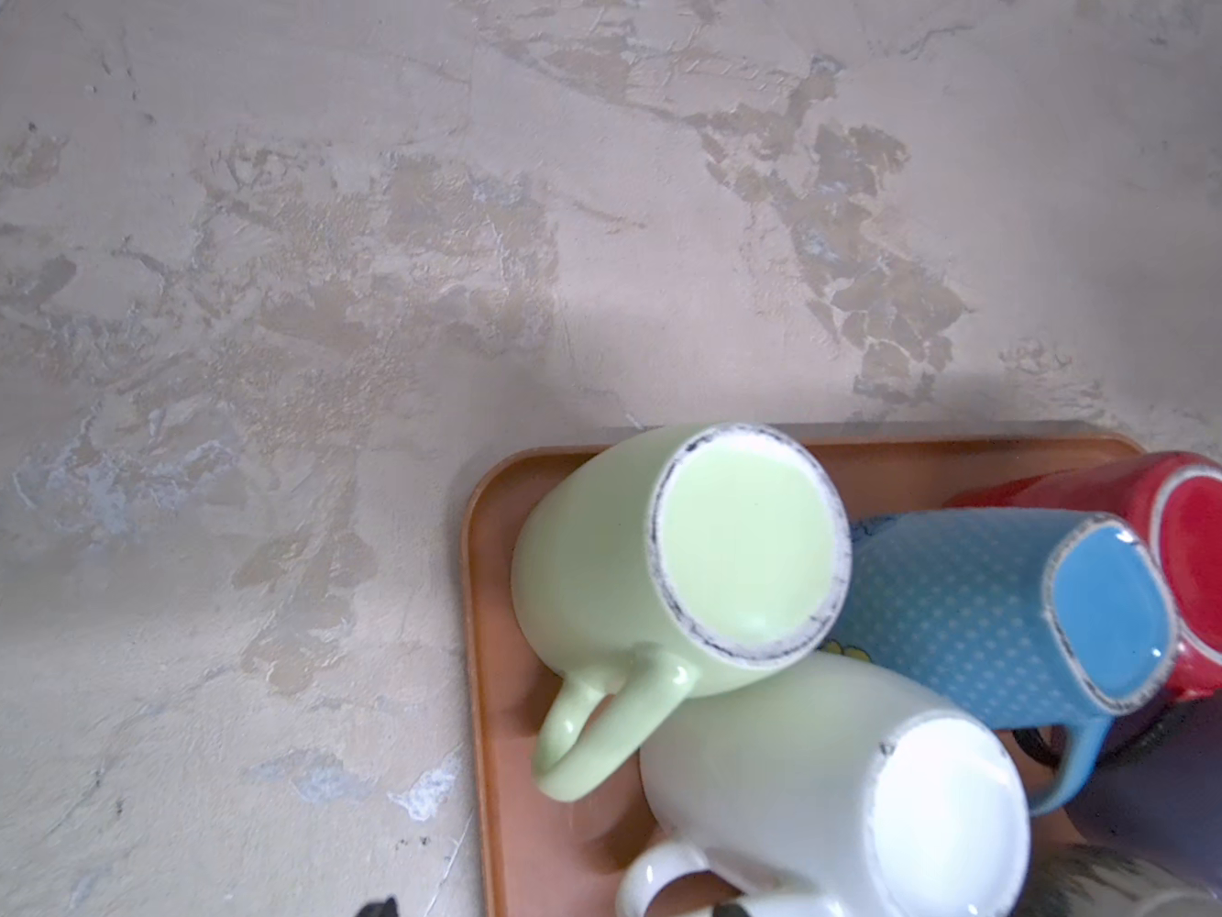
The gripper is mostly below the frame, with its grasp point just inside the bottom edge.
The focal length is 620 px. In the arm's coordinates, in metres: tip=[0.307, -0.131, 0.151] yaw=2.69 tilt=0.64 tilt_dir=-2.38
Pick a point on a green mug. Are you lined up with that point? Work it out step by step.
Green mug: at (663, 558)
Spot straight below the gripper: (451, 724)
Error right in the image: about 0.038 m
Error up in the image: about 0.050 m
Image right, in the arm's axes = (cos(yaw), sin(yaw)) = (cos(2.69), sin(2.69)) = (-0.900, 0.436)
Image up, in the arm's axes = (-sin(yaw), cos(yaw)) = (-0.436, -0.900)
Move = error right * image right + error up * image up = 0.038 * (-0.900, 0.436) + 0.050 * (-0.436, -0.900) = (-0.056, -0.028) m
Goal = tip + move = (0.307, -0.131) + (-0.056, -0.028) = (0.251, -0.159) m
Distance to move = sqrt((-0.056)^2 + (-0.028)^2) = 0.063 m
Lined up (within 0.02 m)? 0.063 >= 0.02, so no
